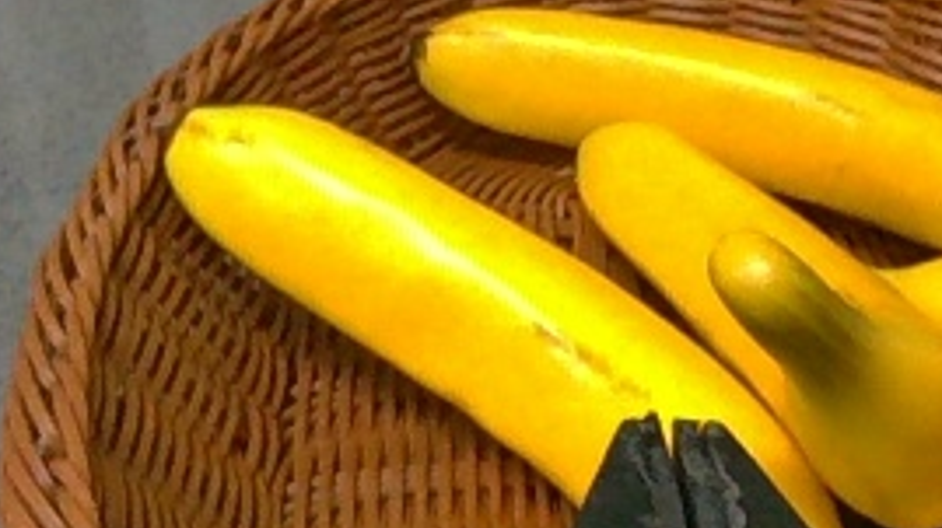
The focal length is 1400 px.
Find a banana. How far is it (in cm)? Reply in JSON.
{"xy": [425, 277], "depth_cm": 29.4}
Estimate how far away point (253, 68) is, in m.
0.367
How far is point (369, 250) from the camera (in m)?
0.298
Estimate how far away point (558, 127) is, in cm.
39.6
